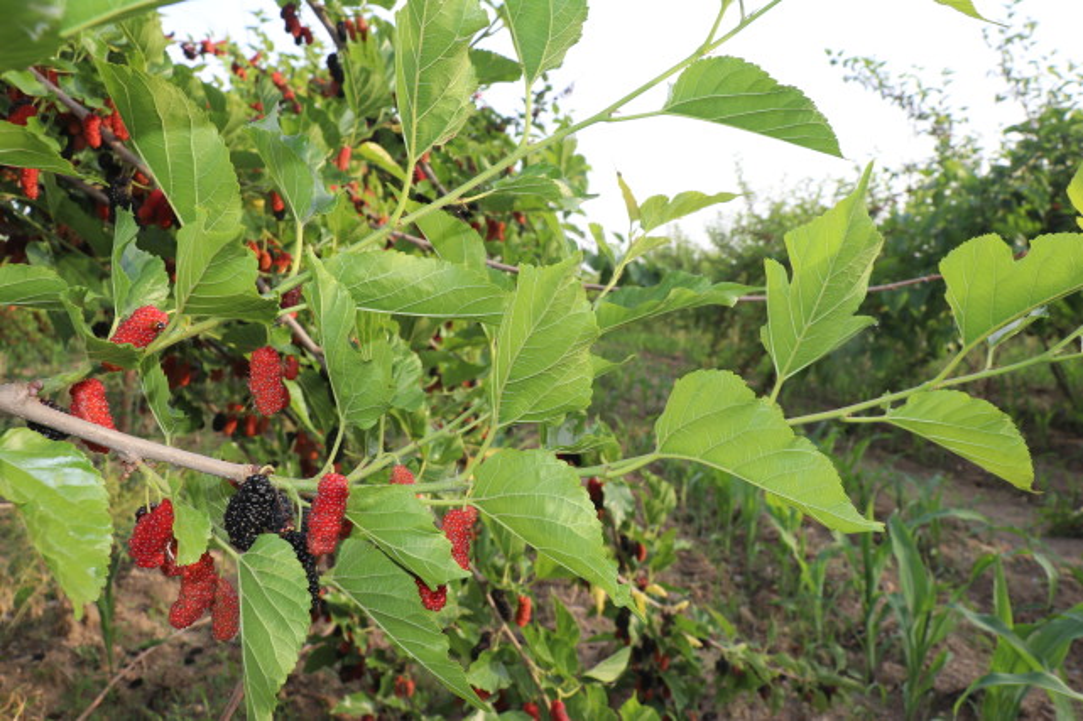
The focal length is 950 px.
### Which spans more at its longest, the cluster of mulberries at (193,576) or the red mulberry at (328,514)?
The cluster of mulberries, by longest dimension.

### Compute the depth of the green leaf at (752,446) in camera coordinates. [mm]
About 283 millimetres from the camera.

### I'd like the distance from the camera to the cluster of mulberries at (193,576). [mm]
The camera is 323 millimetres from the cluster of mulberries at (193,576).

